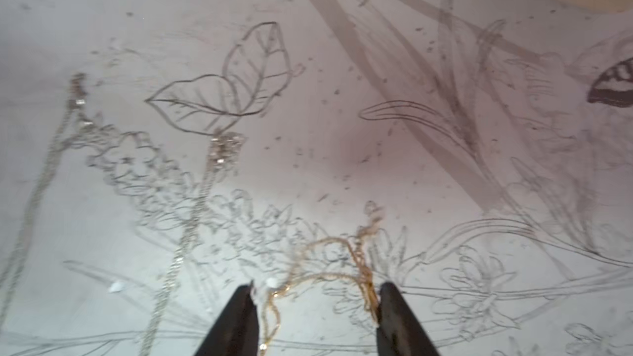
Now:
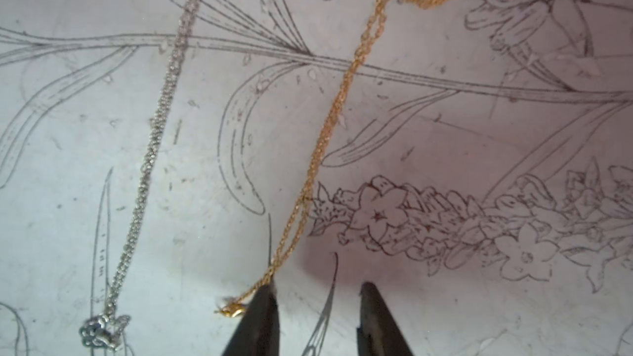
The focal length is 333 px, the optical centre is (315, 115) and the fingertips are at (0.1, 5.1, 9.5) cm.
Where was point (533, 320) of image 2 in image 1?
out of view
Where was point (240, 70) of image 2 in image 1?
[191, 349]
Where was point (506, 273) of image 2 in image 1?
out of view
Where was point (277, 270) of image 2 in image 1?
out of view
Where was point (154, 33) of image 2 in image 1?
[131, 331]
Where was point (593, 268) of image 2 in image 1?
out of view
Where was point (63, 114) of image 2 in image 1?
out of view
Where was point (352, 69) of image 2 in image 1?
[265, 343]
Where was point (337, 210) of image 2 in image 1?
out of view
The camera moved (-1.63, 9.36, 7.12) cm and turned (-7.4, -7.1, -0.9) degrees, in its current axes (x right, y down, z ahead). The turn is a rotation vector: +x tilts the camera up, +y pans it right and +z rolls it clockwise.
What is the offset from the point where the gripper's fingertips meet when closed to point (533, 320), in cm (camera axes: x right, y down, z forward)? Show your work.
In image 1: out of view, so can't triangulate
Depth by eye ≈ 11.6 cm
Right of the camera ≈ 7.6 cm
Down from the camera ≈ 6.7 cm
Offset = (right, down, depth) - fingertips = (7.6, 6.7, 11.6) - (0.1, 5.1, 9.5) = (7.5, 1.6, 2.1) cm
If I closed now, would that point be between the fingertips? no
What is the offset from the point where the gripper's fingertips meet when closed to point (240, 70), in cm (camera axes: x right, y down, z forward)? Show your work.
In image 1: (191, 349)
Lens distortion: small, but non-square pixels can throw off triangulation
Depth by eye ≈ 10.3 cm
Right of the camera = (x - centre x) * depth / focal length = (240 - 315) * 10.3 / 333 = -2.3 cm
Down from the camera = (y - centre y) * depth / focal length = (70 - 115) * 10.3 / 333 = -1.4 cm
Offset = (right, down, depth) - fingertips = (-2.3, -1.4, 10.3) - (0.1, 5.1, 9.5) = (-2.4, -6.5, 0.8) cm
If I closed now, would that point be between the fingertips? no
